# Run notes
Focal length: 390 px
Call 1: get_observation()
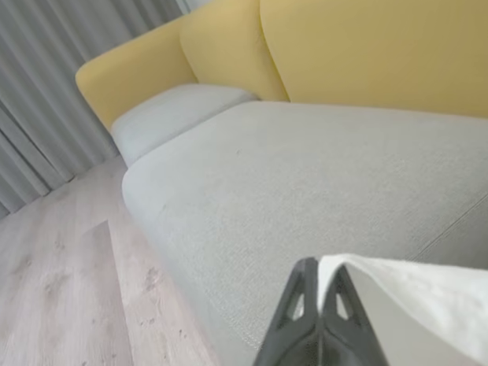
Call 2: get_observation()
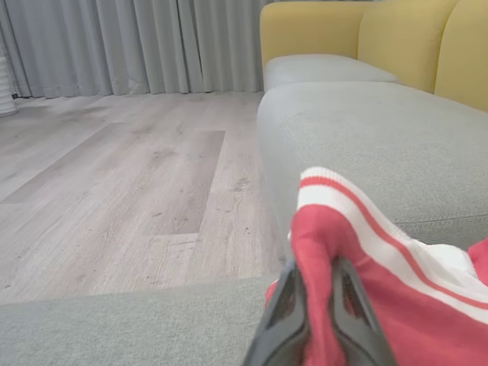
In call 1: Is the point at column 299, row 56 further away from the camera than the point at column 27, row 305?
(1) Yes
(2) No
(2)
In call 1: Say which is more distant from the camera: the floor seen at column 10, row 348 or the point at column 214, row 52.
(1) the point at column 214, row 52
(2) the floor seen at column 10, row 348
(1)
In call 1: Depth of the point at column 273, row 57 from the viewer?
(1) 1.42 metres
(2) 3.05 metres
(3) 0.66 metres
(1)
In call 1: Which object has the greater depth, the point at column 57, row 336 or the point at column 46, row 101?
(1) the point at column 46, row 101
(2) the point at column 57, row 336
(1)
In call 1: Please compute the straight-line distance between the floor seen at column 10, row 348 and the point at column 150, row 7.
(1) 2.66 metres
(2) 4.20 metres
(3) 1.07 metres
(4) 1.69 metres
(1)
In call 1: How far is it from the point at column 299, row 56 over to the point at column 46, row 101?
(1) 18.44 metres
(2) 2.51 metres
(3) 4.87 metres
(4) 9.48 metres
(2)
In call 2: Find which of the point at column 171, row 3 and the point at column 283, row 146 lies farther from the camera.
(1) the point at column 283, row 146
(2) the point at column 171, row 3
(2)
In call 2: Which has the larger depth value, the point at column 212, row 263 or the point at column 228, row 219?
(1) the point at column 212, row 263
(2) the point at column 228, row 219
(2)
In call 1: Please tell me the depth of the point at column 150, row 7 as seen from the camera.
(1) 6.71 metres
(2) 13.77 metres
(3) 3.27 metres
(3)
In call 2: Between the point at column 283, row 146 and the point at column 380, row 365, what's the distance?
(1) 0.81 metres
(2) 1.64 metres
(1)
